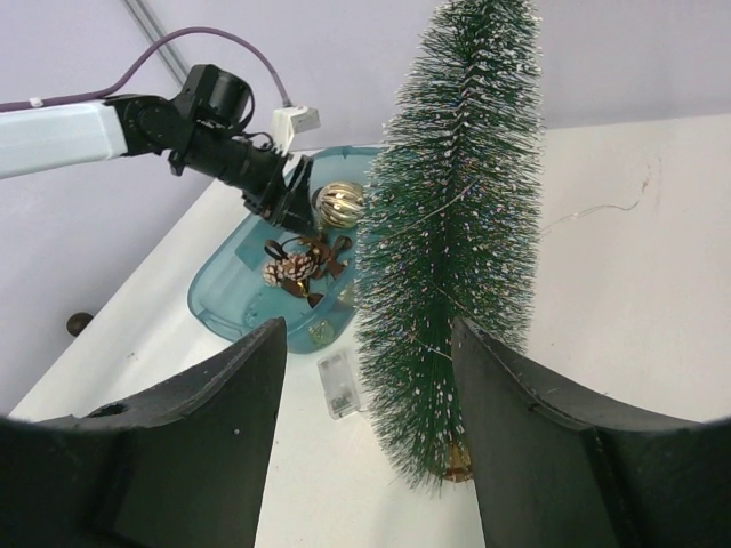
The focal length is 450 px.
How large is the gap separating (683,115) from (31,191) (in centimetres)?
104.5

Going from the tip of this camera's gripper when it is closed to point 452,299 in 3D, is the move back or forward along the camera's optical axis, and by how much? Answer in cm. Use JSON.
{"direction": "forward", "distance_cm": 9.3}

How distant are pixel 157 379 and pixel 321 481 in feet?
1.092

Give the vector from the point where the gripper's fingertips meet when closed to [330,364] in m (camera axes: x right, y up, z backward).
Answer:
(-0.048, -0.092, -0.402)

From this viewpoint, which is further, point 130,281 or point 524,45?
point 130,281

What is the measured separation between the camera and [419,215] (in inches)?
9.14

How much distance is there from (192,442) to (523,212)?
181 millimetres

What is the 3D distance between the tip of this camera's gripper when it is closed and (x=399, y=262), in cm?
10.4

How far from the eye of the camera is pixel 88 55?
820 mm

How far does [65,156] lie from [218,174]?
15.6cm

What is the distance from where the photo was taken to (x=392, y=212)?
240mm

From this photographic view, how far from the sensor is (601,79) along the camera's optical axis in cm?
64.1

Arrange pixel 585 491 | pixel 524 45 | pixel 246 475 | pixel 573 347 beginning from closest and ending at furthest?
pixel 585 491 → pixel 246 475 → pixel 524 45 → pixel 573 347

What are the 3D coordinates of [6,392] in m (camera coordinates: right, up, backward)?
(-0.630, -0.200, -0.764)

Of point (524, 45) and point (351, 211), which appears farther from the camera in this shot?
point (351, 211)

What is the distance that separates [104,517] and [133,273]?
3.093 feet

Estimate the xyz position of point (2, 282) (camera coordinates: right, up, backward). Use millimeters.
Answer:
(-620, -10, -744)

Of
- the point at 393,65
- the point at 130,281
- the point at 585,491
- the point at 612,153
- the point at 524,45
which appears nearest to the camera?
the point at 585,491

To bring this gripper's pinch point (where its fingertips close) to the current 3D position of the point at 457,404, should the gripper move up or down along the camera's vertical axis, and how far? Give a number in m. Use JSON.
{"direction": "down", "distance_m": 0.071}

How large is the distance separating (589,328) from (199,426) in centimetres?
46.7

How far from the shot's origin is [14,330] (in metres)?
0.765

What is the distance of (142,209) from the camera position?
0.936m

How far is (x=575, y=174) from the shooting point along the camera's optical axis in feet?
2.045

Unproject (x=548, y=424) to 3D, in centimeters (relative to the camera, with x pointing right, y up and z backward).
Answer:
(2.7, -2.2, -6.7)

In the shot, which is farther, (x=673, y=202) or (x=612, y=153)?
(x=612, y=153)

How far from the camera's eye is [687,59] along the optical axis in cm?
58.0

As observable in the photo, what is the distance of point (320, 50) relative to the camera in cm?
79.5
